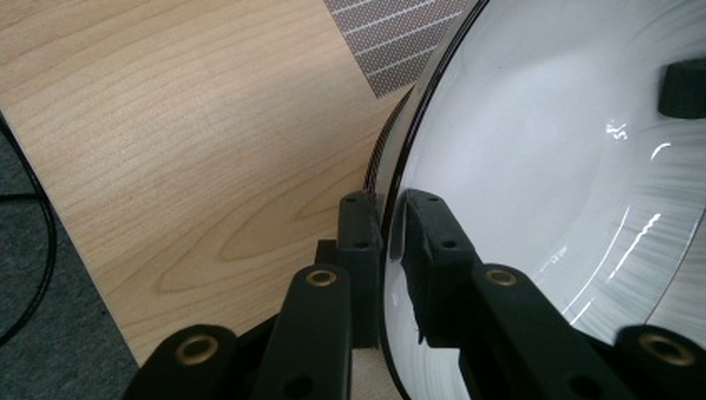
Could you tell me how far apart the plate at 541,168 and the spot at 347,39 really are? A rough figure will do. about 13 centimetres
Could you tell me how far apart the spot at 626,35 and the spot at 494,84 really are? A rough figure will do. about 7 centimetres
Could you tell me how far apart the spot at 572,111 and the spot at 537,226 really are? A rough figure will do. about 6 centimetres
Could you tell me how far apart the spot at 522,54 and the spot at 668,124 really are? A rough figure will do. about 11 centimetres
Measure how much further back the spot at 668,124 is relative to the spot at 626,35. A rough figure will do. about 3 centimetres
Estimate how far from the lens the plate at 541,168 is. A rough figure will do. about 17 centimetres
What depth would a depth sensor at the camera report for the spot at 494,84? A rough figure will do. about 13 centimetres
